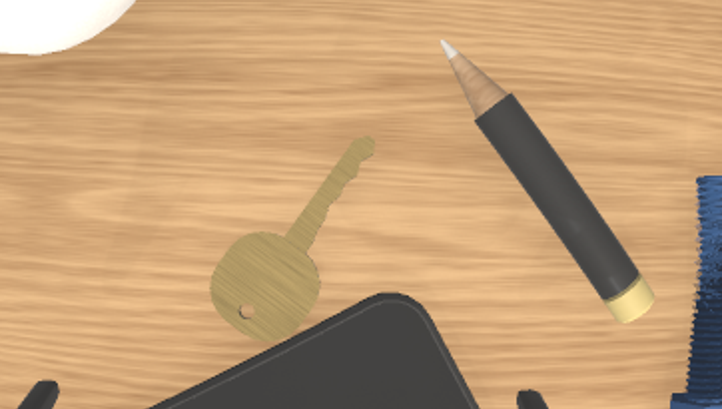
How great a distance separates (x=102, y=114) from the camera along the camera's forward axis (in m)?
0.17

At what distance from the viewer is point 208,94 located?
0.17 meters

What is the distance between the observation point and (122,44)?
169 mm

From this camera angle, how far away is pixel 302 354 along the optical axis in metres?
0.16

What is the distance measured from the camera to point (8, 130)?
0.17 meters

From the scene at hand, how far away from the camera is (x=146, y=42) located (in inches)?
6.64
